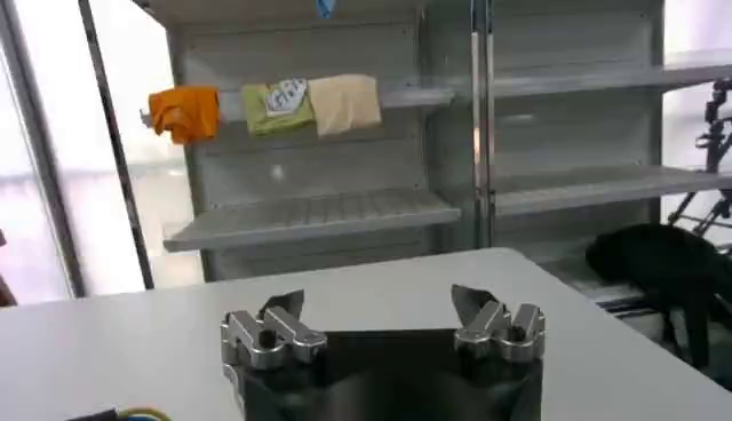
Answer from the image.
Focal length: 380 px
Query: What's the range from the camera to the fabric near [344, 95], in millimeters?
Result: approximately 1084 millimeters
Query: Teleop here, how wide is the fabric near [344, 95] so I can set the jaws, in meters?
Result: approximately 0.184 meters
